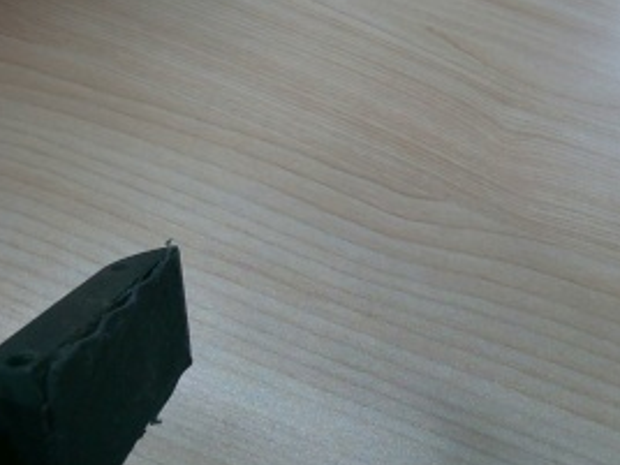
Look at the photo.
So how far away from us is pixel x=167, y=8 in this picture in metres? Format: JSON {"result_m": 0.235}
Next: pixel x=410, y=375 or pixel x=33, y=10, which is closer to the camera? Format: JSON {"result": "pixel x=410, y=375"}
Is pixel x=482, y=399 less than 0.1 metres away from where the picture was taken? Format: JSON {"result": false}
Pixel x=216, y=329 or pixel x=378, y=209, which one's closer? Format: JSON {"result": "pixel x=216, y=329"}
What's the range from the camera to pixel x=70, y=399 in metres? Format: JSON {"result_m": 0.066}
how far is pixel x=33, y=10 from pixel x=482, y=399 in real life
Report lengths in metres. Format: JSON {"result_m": 0.235}
